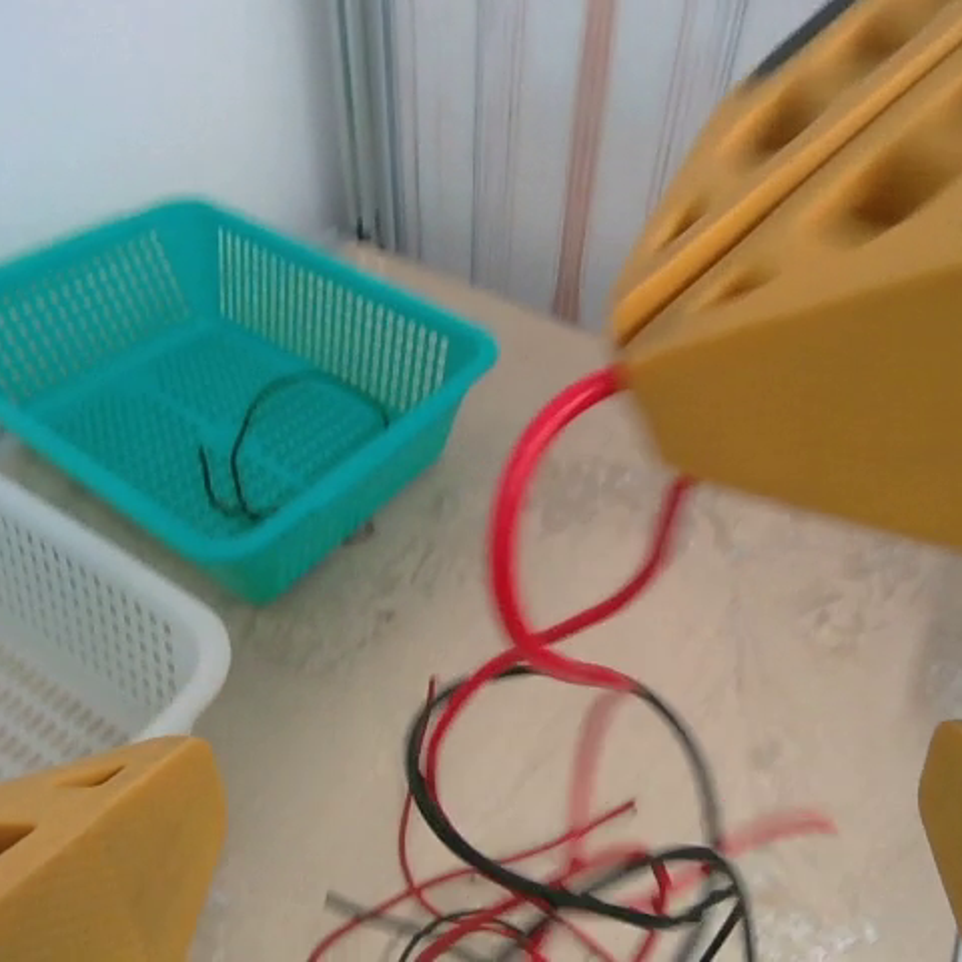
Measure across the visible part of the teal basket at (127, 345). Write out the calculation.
Actual size ~ 33.5 cm
Edges: (47, 247), (400, 490)
Size in pixels = sqrt((400 - 47)**2 + (490 - 247)**2) = 429 px
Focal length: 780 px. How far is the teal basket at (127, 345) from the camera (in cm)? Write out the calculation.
Distance from the camera = focal length * actual size / size in pixels = 780 * 33.5 / 429 = 60.9 cm
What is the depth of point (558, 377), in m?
0.71
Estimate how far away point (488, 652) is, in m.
0.50
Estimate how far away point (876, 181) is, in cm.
7.2
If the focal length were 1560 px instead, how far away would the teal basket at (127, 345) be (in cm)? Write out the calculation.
Distance from the camera = focal length * actual size / size in pixels = 1560 * 33.5 / 429 = 121.8 cm
